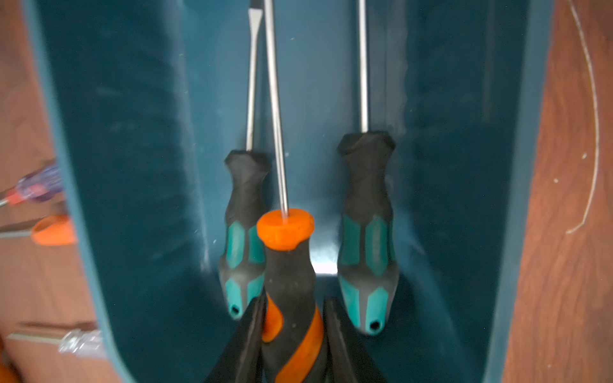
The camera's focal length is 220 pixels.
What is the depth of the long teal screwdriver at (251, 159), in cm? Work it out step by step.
True span ≈ 2.4 cm
Edges: (226, 158), (268, 161)
Span in pixels = sqrt((268 - 226)^2 + (161 - 158)^2) = 42 px
Depth = focal length * true span / span in pixels = 220 * 2.4 / 42 = 12.6 cm
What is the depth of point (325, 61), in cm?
12.1
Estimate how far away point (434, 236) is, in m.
0.110
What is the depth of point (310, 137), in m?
0.130
